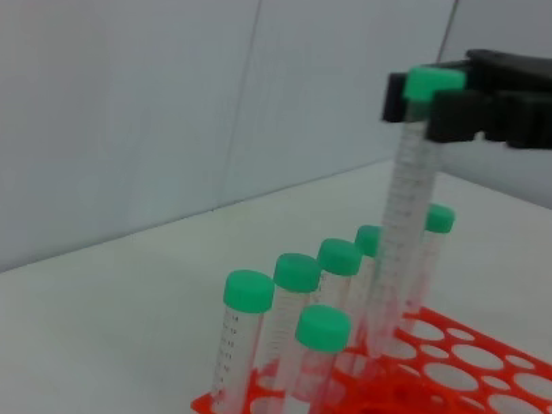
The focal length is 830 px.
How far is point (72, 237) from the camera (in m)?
0.61
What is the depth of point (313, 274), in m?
0.36
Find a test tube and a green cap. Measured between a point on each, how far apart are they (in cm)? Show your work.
Test tube: at (248, 296), depth ≈ 33.6 cm
Green cap: at (324, 326), depth ≈ 31.9 cm
Gap in the image plane ≈ 3.0 cm
Depth gap = 33.6 - 31.9 = 1.7 cm
Straight-line distance = √(gap in the image plane² + depth gap²) = √(3.0² + 1.7²) = 3.4 cm
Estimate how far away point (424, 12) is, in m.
0.92
